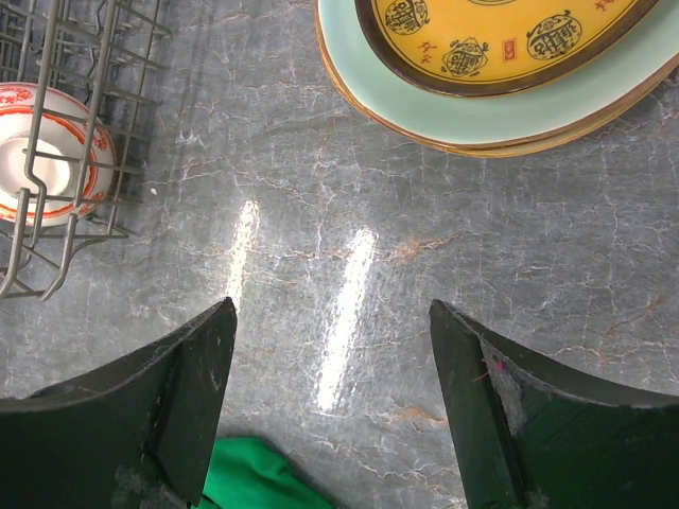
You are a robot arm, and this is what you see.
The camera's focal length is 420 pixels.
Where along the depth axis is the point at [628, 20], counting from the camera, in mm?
I'd estimate 168 mm.
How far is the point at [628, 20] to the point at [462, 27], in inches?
Straight line: 2.9 in.
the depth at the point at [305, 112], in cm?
It's roughly 28.5 cm from the lens.
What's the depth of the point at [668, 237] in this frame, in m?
Looks like 0.193 m.
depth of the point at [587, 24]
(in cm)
I'd estimate 18.2 cm.
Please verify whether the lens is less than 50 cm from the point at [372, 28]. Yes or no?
yes
